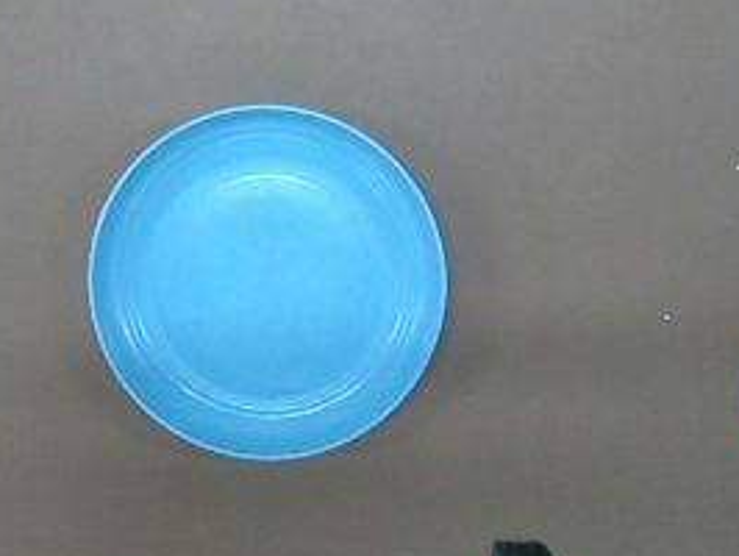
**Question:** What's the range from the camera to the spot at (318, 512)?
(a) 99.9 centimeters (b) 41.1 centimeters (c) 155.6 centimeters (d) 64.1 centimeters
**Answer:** (d) 64.1 centimeters

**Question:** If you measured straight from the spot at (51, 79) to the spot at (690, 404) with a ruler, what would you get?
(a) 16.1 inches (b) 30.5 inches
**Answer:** (a) 16.1 inches

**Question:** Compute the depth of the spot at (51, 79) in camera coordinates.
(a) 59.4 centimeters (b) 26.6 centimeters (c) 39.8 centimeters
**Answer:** (a) 59.4 centimeters

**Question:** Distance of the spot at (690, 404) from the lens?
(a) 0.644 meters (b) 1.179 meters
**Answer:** (a) 0.644 meters

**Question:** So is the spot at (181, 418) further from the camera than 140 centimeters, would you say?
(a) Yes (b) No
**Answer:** (b) No

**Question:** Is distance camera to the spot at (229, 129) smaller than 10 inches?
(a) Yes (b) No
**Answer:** (b) No

